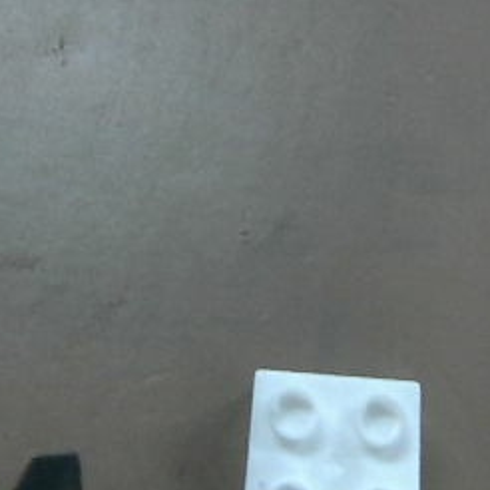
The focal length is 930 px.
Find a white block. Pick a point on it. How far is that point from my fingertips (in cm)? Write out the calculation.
Where the fingertips would meet: at (359, 475), depth ≈ 16.0 cm
White block: at (333, 441), depth ≈ 16.9 cm
Forward = object depth - fingertip depth = 16.9 - 16.0 = 0.9 cm
Right of the fingertips ≈ -0.4 cm
Down from the fingertips ≈ -0.3 cm
Straight-line distance = √(forward² + right² + down²) = √(0.9² + (-0.4)² + (-0.3)²) = 1.0 cm
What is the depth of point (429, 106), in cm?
22.3
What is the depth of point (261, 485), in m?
0.166
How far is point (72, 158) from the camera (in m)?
0.213
